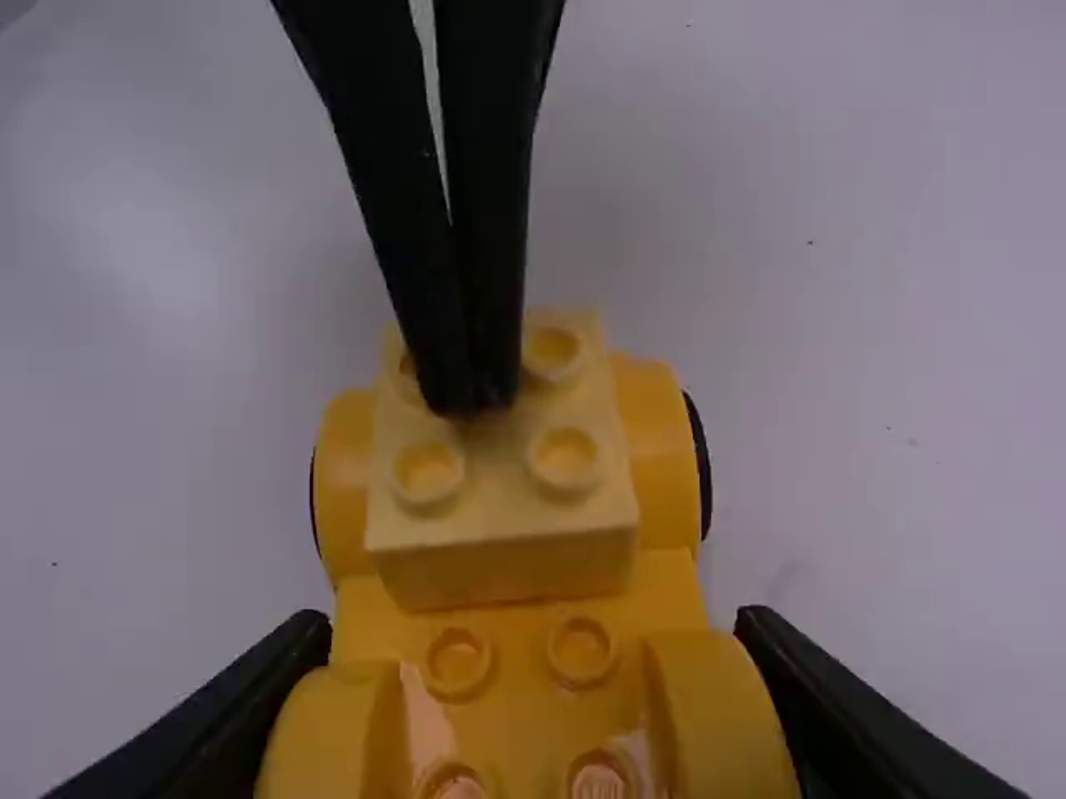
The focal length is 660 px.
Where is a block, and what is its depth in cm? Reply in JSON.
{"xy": [508, 506], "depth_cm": 7.8}
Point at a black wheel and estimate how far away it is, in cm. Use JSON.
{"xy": [708, 511], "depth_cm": 10.7}
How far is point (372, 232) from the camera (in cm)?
6.4
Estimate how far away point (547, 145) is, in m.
0.209
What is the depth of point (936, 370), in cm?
13.7
